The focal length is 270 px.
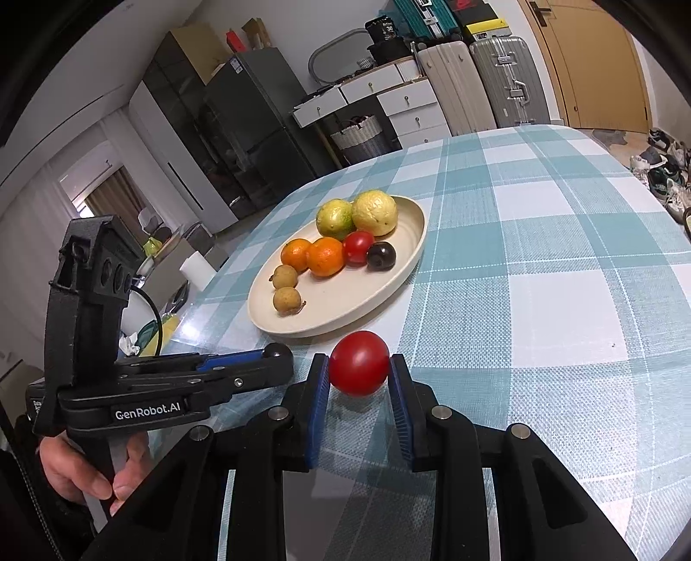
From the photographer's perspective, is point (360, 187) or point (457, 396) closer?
point (457, 396)

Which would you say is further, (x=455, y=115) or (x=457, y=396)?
(x=455, y=115)

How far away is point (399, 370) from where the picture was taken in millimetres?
106

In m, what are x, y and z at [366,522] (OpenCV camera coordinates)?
(0.005, 0.116, 0.101)

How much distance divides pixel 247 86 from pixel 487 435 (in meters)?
2.266

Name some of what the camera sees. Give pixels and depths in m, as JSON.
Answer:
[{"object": "red tomato", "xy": [359, 362], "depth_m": 0.114}, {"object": "plate", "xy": [388, 294], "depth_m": 0.186}]

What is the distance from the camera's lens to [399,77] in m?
1.160

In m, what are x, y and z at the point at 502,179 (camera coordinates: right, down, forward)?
(0.172, -0.141, 0.258)

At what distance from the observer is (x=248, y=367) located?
14.4 centimetres

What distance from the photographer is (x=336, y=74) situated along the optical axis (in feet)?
4.977

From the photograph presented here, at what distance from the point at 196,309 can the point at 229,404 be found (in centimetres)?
27.8

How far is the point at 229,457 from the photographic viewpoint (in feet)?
0.205

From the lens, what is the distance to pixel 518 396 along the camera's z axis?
0.114 meters

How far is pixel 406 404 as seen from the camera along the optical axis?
85 mm

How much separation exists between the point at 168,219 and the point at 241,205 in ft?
3.636

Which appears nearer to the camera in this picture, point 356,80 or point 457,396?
point 457,396

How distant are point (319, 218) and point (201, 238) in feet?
5.443

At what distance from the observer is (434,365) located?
15.2 cm
